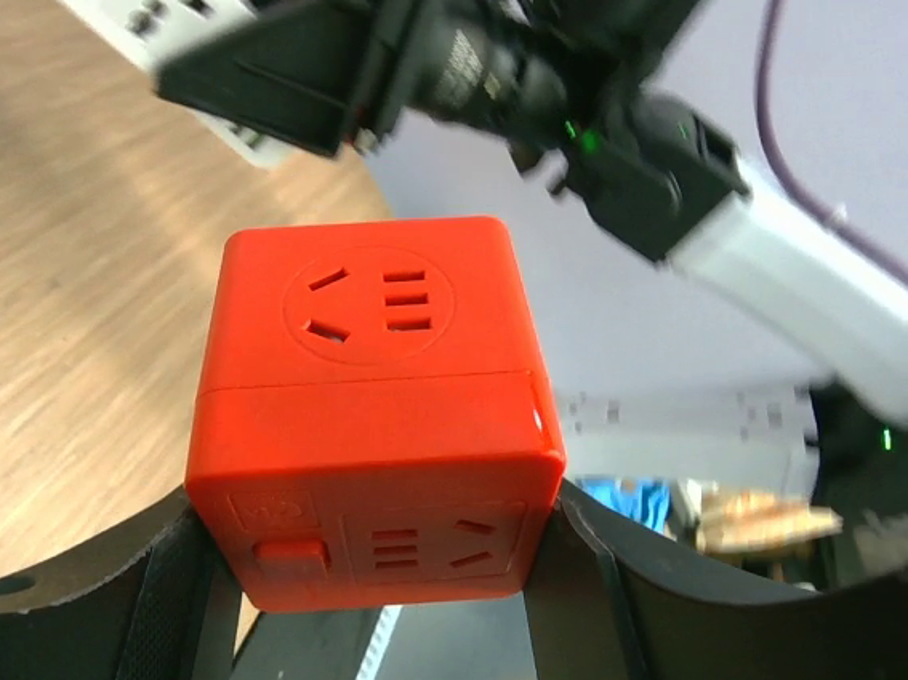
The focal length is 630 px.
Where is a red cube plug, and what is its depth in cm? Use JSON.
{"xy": [380, 456], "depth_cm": 9.2}
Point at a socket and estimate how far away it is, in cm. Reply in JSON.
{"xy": [148, 32], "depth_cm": 24.9}
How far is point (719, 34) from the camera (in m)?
0.54
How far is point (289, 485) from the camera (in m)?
0.09
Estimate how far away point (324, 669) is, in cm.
46.9
